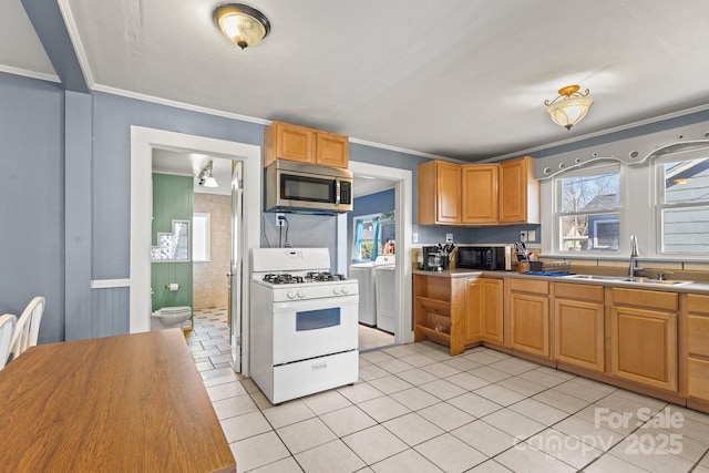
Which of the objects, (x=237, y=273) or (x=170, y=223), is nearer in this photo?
(x=237, y=273)

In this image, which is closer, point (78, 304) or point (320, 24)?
point (320, 24)

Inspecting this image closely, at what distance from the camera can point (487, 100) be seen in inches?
109

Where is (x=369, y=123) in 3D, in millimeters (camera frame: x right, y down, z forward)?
(147, -1108, 3301)

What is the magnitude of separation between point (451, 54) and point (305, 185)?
1589 mm

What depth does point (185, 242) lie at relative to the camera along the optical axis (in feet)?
17.9

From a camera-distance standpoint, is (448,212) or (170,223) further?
(170,223)

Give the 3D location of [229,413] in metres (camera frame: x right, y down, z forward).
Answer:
(-0.90, 1.28, 2.44)

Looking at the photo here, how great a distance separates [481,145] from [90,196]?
12.8 feet

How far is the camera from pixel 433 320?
4.09 meters

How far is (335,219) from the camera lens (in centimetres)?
366

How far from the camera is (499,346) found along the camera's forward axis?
3.80 meters

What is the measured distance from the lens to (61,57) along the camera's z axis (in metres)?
1.97

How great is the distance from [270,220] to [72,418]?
2.51 m

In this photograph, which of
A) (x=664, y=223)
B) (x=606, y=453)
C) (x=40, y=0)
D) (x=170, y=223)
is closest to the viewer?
(x=40, y=0)

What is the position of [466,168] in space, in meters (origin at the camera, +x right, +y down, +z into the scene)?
(1.43, -0.86, 4.29)

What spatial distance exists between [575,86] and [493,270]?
2.29 meters

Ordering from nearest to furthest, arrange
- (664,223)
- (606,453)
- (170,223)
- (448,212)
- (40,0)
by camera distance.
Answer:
1. (40,0)
2. (606,453)
3. (664,223)
4. (448,212)
5. (170,223)

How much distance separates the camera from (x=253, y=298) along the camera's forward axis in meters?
3.07

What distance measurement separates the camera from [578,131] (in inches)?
139

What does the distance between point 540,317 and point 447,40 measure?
109 inches

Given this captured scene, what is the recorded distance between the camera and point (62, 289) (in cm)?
239

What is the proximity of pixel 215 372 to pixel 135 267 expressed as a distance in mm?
1271
